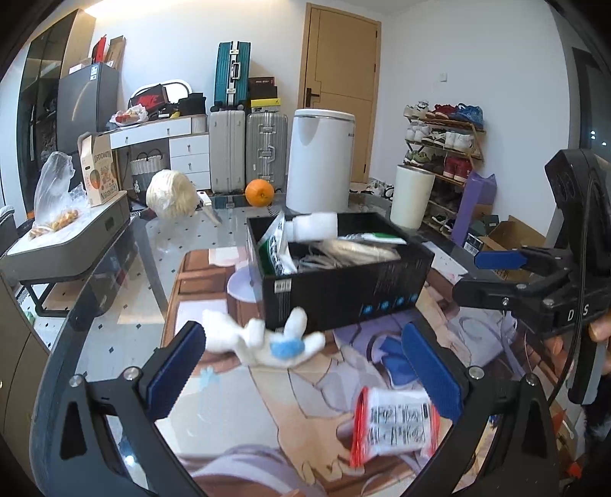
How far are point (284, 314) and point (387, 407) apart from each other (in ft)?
0.361

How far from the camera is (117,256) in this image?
30.5cm

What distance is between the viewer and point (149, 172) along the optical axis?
1616 mm

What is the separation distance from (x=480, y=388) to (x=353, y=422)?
0.396 feet

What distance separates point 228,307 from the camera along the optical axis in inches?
9.33

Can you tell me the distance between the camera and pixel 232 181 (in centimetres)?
185.8

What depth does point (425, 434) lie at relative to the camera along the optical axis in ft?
0.350

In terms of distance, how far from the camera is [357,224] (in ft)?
1.014

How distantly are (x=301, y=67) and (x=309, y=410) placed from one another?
2.642 metres

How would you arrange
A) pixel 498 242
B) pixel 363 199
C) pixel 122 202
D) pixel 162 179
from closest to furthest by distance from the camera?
pixel 162 179 < pixel 363 199 < pixel 122 202 < pixel 498 242

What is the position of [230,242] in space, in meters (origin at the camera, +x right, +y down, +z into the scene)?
(-0.119, -0.019, 0.367)

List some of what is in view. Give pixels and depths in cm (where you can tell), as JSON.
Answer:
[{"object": "glass counter", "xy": [168, 245]}, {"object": "printed mat", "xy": [237, 412], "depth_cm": 13.9}, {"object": "white foam roll", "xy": [317, 225], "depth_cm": 19.9}, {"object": "cream tumbler", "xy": [414, 194], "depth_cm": 41.4}, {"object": "black box", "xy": [343, 294], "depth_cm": 20.1}, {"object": "white appliance", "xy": [320, 160], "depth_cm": 44.3}]

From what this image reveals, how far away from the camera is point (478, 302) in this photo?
11.8cm

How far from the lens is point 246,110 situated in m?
1.670

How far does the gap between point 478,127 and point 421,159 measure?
58.8cm

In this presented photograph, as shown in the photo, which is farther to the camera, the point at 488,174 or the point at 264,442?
the point at 488,174

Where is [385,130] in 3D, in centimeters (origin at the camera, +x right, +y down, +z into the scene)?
(90.6, -137.0, 224.7)

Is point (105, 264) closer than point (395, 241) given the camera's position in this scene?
No
